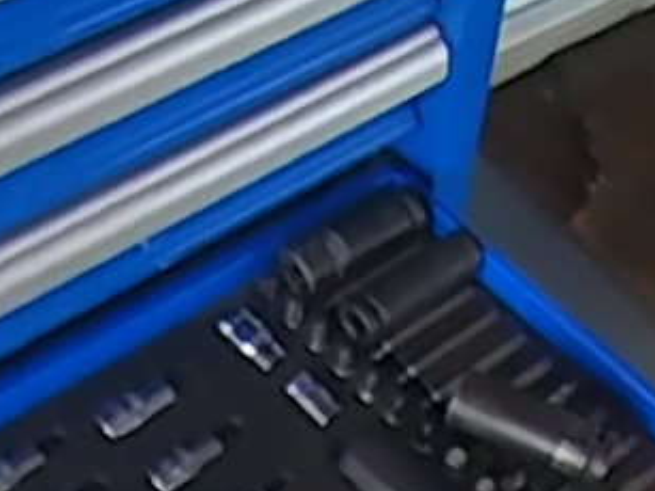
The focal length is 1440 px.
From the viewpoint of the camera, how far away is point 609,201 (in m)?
1.572

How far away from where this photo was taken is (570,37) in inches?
69.43

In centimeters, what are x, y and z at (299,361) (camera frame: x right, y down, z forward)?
(-1.4, 5.7, 70.9)

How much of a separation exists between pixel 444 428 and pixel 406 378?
0.120 ft

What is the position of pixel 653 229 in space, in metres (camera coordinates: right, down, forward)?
(0.348, -0.017, 1.535)

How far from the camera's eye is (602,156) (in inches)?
63.32

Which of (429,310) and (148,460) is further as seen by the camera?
(429,310)

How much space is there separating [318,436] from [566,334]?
136 millimetres

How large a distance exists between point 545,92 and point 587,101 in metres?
0.053

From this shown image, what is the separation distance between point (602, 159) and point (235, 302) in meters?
0.957

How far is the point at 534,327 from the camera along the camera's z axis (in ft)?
2.397

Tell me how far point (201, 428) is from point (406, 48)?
209 mm

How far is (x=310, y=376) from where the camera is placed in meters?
0.702

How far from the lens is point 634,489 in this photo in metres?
0.673

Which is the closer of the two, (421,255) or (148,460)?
(148,460)

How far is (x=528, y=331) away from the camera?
731mm

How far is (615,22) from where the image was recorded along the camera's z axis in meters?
1.783

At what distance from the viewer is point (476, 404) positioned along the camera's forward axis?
668 millimetres

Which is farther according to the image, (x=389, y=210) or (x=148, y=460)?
(x=389, y=210)

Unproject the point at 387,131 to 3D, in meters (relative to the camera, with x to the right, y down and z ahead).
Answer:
(0.032, -0.060, 0.771)

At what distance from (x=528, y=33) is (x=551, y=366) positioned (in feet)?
3.495
